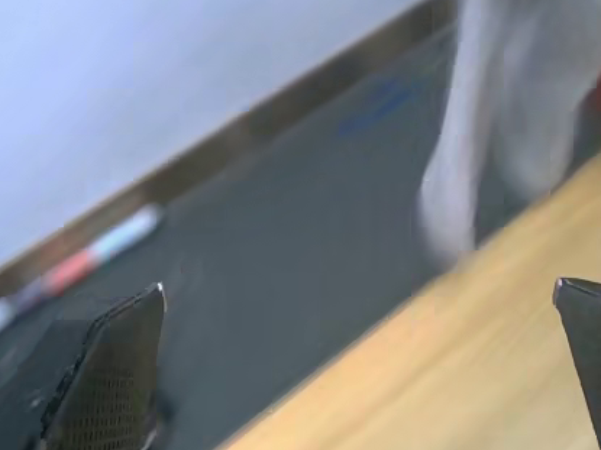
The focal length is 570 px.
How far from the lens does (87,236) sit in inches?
41.79

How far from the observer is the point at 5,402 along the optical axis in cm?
6.5

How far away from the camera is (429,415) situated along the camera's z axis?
0.262 metres

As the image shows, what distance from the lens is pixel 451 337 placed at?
279 millimetres

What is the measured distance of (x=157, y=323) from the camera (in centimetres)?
10.2

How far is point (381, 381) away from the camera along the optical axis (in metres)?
0.277

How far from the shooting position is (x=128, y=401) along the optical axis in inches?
3.30

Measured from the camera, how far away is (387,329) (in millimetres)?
290

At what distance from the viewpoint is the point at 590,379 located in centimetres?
9.3
